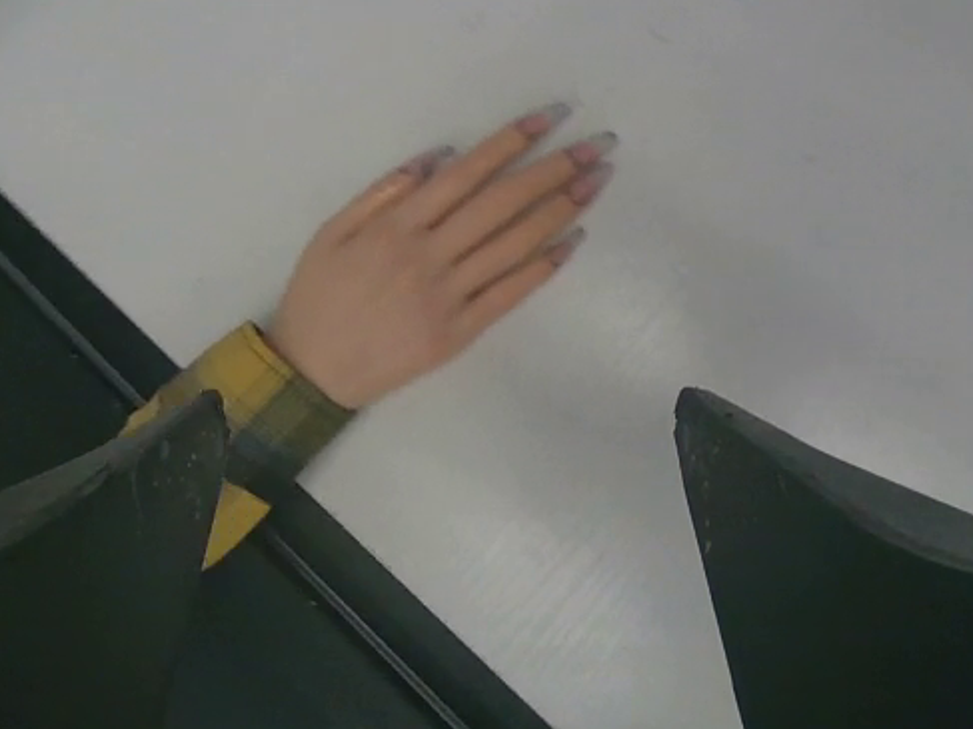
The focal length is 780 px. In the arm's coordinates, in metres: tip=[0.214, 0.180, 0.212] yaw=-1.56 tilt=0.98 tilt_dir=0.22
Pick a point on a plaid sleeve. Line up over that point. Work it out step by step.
Plaid sleeve: at (280, 418)
Where the gripper would land: (589, 388)
Error right in the image ≈ -0.130 m
Error up in the image ≈ -0.014 m
Image right, in the arm's axes = (cos(yaw), sin(yaw)) = (cos(-1.56), sin(-1.56)) = (0.011, -1.000)
Image up, in the arm's axes = (-sin(yaw), cos(yaw)) = (1.000, 0.011)
Move = error right * image right + error up * image up = -0.130 * (0.011, -1.000) + (-0.014) * (1.000, 0.011) = (-0.015, 0.130) m
Target = tip + move = (0.214, 0.180) + (-0.015, 0.130) = (0.199, 0.310) m
Length of the move = sqrt((-0.015)^2 + 0.130^2) = 0.131 m
Already lined up (within 0.02 m)? 0.131 >= 0.02, so no
